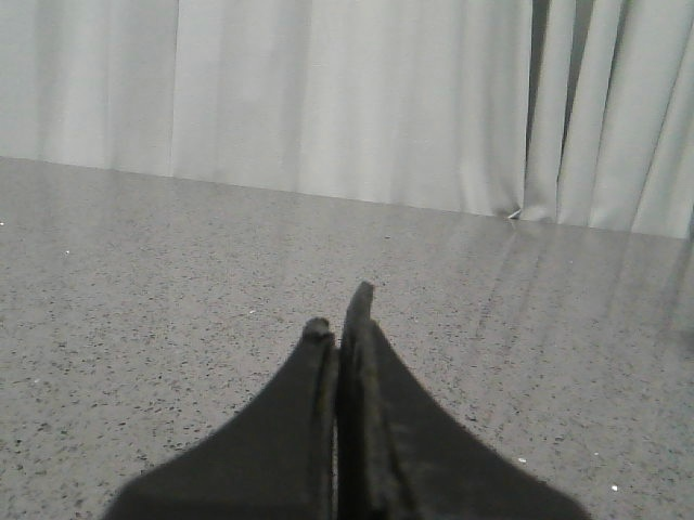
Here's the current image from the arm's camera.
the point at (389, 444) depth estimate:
7.0 centimetres
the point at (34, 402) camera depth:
26.6 centimetres
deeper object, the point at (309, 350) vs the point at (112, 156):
The point at (112, 156)
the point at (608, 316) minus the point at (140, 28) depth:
-22.9 centimetres
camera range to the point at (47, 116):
73.9 centimetres
